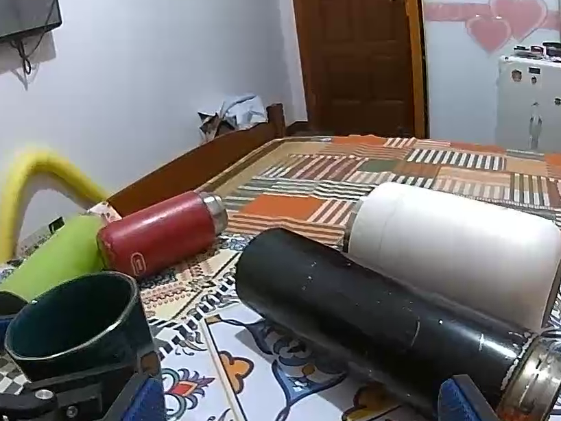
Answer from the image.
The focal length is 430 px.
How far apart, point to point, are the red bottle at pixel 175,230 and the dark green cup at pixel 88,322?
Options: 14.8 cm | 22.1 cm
14.8 cm
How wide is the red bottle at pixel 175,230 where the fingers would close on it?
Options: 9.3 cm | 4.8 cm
4.8 cm
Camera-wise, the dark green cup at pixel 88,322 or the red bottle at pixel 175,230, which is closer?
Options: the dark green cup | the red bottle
the dark green cup
